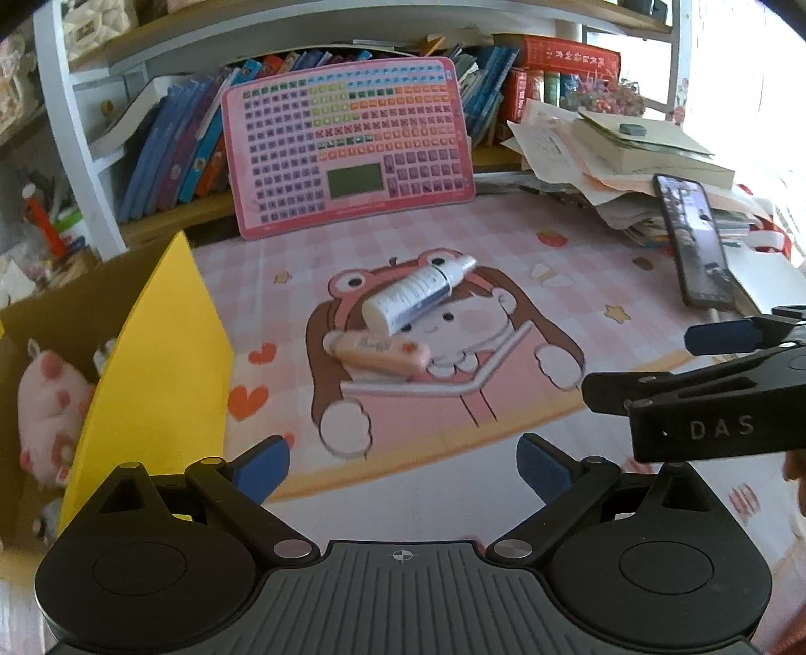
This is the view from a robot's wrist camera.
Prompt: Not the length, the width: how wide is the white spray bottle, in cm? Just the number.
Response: 3.3

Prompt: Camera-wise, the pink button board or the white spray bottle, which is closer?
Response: white spray bottle

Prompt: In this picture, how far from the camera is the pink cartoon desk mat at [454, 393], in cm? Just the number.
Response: 25.5

